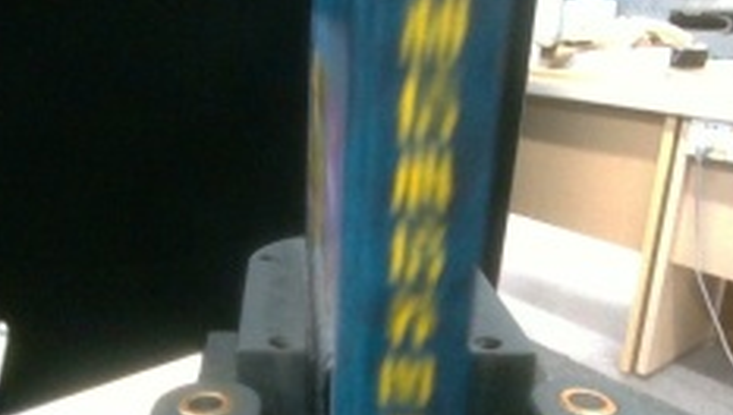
sensor-to-spot at 699,55 distance: 188 centimeters.
the spot at 655,344 z-depth: 181 centimeters.
the spot at 287,17 depth value: 145 centimeters.
camera range to the spot at 99,290: 129 centimeters.
camera depth of the spot at 570,221: 188 centimeters.
camera range to the spot at 180,99: 133 centimeters.
